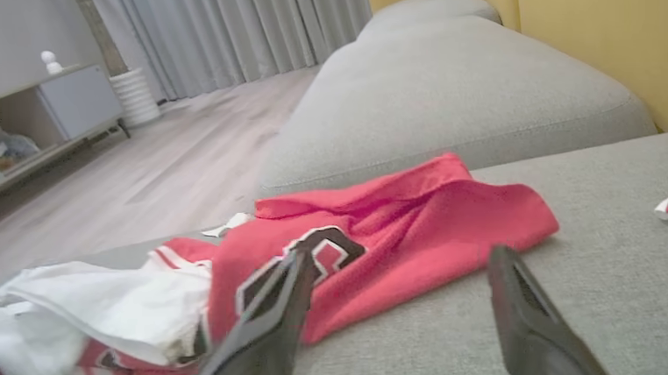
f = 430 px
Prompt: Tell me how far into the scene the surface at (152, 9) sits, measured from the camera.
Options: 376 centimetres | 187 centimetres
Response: 376 centimetres

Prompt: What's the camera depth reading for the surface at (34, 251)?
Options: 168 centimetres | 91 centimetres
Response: 168 centimetres

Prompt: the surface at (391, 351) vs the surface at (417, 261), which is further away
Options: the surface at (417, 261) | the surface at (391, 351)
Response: the surface at (417, 261)

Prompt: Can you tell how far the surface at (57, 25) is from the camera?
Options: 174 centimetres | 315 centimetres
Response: 315 centimetres

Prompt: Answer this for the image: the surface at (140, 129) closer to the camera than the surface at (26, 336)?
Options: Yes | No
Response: No

